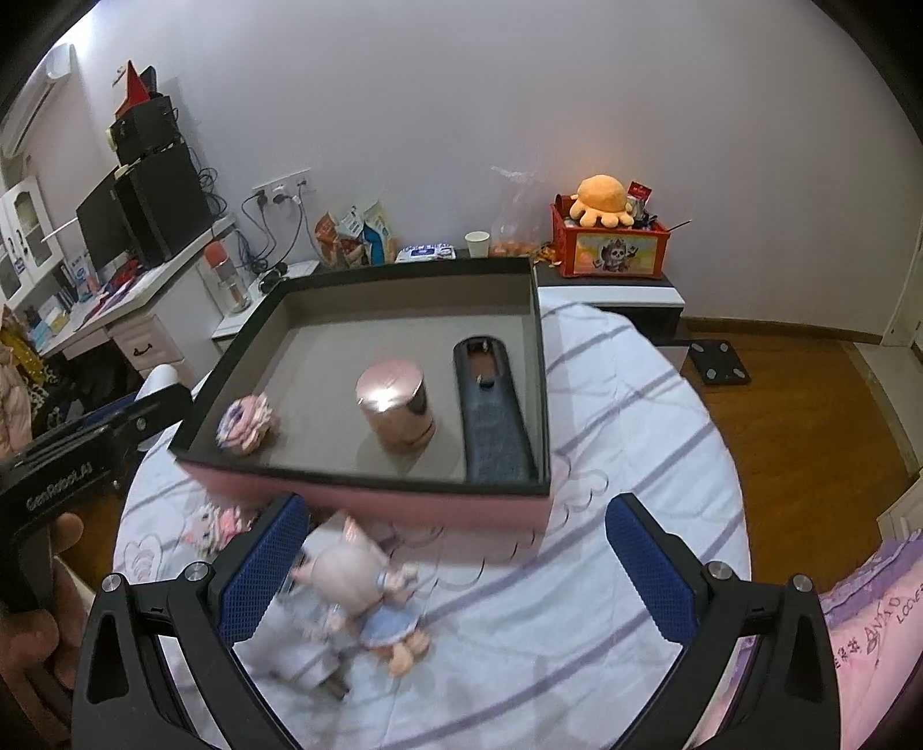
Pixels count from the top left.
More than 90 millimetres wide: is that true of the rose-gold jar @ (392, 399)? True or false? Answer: False.
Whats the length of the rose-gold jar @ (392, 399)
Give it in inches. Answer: Roughly 2.6 inches.
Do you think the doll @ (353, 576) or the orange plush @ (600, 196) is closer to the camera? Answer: The doll.
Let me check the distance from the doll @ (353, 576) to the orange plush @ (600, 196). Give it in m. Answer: Roughly 1.019 metres.
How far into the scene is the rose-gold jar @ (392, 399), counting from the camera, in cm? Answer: Roughly 22.1 centimetres.
